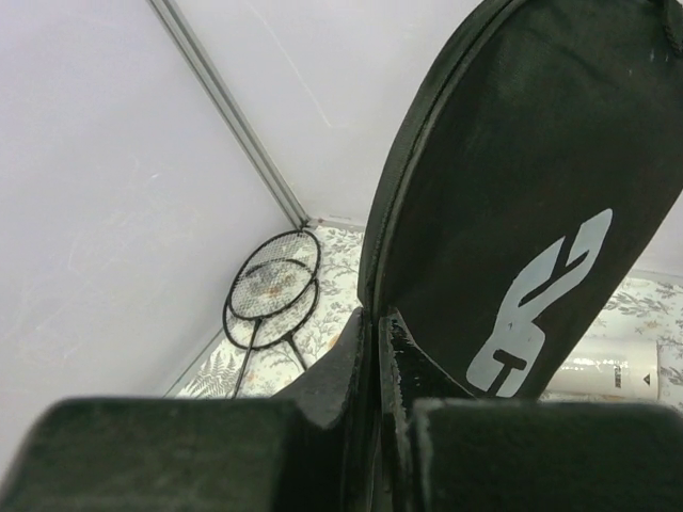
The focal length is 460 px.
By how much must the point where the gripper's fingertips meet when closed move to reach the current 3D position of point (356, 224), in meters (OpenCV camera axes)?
(0.023, -0.086, 0.821)

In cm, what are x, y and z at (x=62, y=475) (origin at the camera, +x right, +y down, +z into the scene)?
(-1.9, 1.5, 3.2)

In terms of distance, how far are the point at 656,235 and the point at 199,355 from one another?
776mm

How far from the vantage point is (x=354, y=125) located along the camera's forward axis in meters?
0.753

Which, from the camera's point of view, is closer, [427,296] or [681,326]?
[427,296]

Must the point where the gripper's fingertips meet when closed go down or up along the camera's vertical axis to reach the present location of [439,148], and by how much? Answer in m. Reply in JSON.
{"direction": "up", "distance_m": 0.051}

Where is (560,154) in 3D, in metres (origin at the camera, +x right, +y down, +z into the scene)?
(0.078, -0.036, 0.157)

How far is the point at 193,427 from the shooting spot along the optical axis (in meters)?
0.033

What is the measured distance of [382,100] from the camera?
2.226 feet

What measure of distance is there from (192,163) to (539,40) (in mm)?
825

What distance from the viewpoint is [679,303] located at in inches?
21.96

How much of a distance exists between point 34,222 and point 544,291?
76.5cm

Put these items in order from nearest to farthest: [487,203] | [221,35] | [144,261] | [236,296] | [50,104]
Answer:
[487,203] < [50,104] < [221,35] < [144,261] < [236,296]

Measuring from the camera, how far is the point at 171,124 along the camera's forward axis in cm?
84.4

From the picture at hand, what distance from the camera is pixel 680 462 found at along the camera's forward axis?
0.029 m

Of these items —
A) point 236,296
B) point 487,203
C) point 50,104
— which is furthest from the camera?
point 236,296

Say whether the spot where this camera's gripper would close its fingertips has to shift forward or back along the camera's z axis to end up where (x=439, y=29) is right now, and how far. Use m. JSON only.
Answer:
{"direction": "forward", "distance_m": 0.395}

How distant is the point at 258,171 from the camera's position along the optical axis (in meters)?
0.994

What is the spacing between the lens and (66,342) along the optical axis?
78.2cm

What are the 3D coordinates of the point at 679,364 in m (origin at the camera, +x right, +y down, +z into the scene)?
(0.397, 0.127, 0.506)

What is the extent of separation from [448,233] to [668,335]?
1.790 feet

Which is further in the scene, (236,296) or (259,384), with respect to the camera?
(236,296)

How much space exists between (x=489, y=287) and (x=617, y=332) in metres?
0.508

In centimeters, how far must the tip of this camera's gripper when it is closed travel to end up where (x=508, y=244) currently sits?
5.6

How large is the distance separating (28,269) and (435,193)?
76.9 centimetres

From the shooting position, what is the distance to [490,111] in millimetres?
140

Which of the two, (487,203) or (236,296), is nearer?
(487,203)
